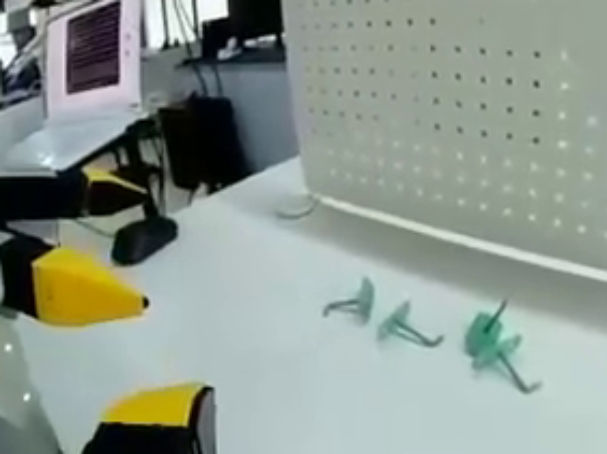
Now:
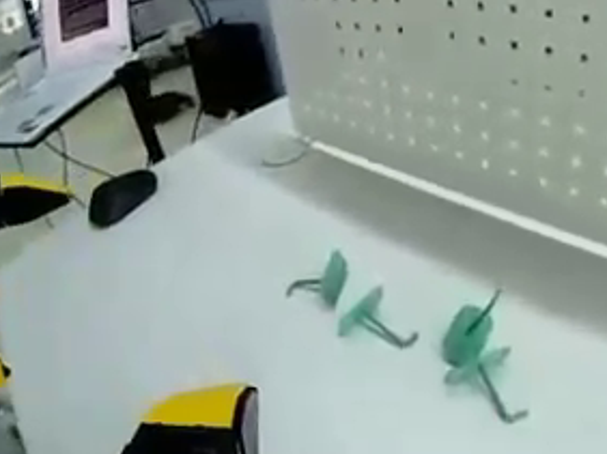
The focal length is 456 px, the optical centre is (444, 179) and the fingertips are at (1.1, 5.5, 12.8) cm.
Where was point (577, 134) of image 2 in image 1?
[559, 176]
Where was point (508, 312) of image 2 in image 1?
[513, 316]
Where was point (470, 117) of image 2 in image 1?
[470, 168]
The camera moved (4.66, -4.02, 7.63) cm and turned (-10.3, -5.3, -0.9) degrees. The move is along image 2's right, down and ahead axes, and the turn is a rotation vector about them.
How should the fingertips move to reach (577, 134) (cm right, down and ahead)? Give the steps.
Match in image 1: (559, 176)
Lens distortion: small
Without the rotation = (559, 176) rotated by (10.3, 5.3, 0.9) degrees = (608, 94)
Parallax in y = 94 - 134 = -40 px
Pixels from centre = 94 - 179 = -85 px
Depth = (focal length × move down - pixels from centre × move ahead) / parallax = (456 × (-4.02) - (-85) × 7.63) / (-40) = (-1833.12 - (-648.55)) / (-40) = -1184.57 / (-40) = 29.6 cm
Right of the camera ≈ 8.9 cm
Down from the camera ≈ -3.0 cm
Offset = (right, down, depth) - fingertips = (8.9, -3.0, 29.6) - (1.1, 5.5, 12.8) = (7.8, -8.5, 16.8) cm
Is that point where the fingertips would close? no
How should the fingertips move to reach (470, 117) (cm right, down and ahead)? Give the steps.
Match in image 1: (470, 168)
Lens distortion: small
Without the rotation = (470, 168) rotated by (10.3, 5.3, 0.9) degrees = (515, 85)
Parallax in x = 515 - 470 = 45 px
Pixels from centre = 515 - 444 = 71 px
Depth = (focal length × move right - pixels from centre × move ahead) / parallax = (456 × 4.66 - 71 × 7.63) / 45 = (2124.96 - 541.73) / 45 = 1583.23 / 45 = 35.2 cm
Right of the camera = (x - centre x) × depth / focal length = (470 - 444) × 35.2 / 456 = 2.0 cm
Down from the camera = (y - centre y) × depth / focal length = (117 - 179) × 35.2 / 456 = -4.8 cm
Offset = (right, down, depth) - fingertips = (2.0, -4.8, 35.2) - (1.1, 5.5, 12.8) = (0.9, -10.3, 22.4) cm
Is that point where the fingertips would close? no
